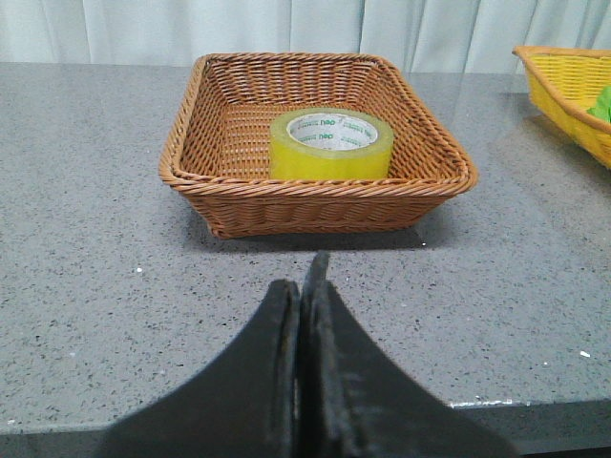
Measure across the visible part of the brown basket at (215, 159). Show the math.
Physical size ≈ 24.3 cm
Edge pixels: (164, 148), (450, 136)
Size in the image = √((450 - 164)² + (148 - 136)²) = 286 px
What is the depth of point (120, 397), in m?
0.258
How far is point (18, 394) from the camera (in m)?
0.256
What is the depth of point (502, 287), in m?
0.348
